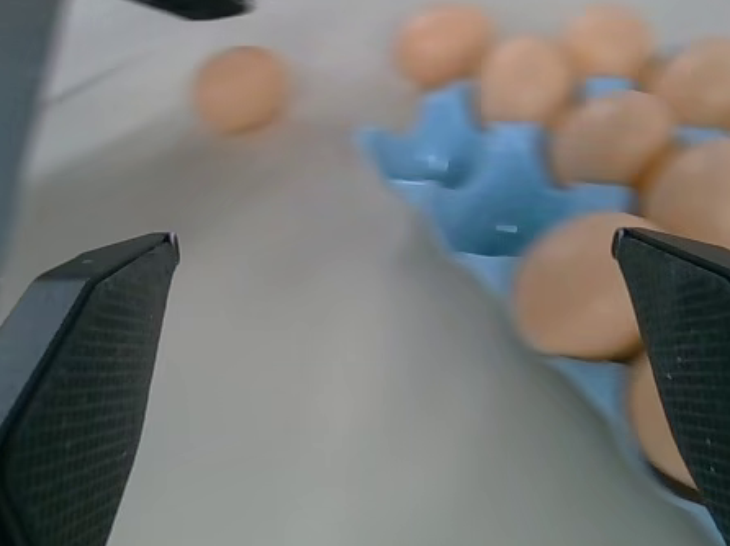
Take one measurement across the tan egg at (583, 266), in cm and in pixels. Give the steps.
Actual span: about 4.2 cm
Opposite edges: (572, 357), (590, 216)
Apparent span = sqrt((590 - 572)^2 + (357 - 216)^2) = 142 px
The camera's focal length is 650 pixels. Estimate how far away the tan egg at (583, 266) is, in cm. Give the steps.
Distance = focal length * actual span / apparent span = 650 * 4.2 / 142 = 19.2 cm
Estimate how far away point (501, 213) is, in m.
0.243
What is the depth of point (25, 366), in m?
0.061
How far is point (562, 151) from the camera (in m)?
0.242
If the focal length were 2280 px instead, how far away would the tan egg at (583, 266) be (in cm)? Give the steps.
Distance = focal length * actual span / apparent span = 2280 * 4.2 / 142 = 67.4 cm
